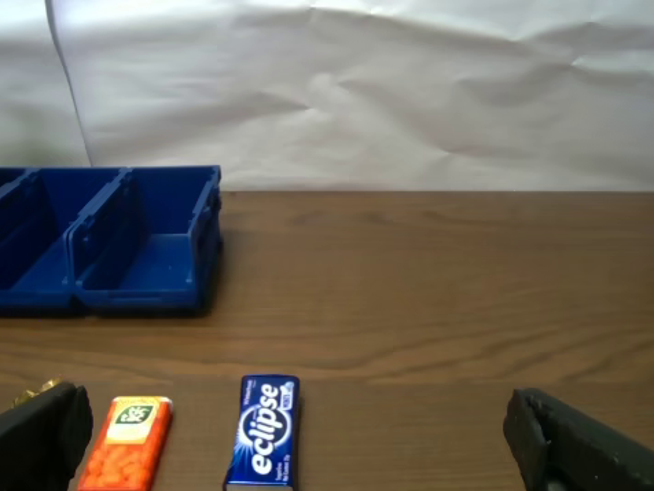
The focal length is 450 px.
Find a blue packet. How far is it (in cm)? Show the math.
Position in the image: (260, 473)
Opposite edges: (237, 434), (296, 436)
Size in pixels = √((296 − 237)² + (436 − 434)²) = 59 px
Real size ≈ 3.4 cm
Distance from the camera = focal length × real size ÷ size in pixels = 450 × 3.4 ÷ 59 = 25.9 cm
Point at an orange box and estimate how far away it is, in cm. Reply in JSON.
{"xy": [122, 460], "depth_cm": 25.4}
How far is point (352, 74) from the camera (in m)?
0.542
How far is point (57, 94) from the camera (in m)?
0.549
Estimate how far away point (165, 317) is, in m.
0.387
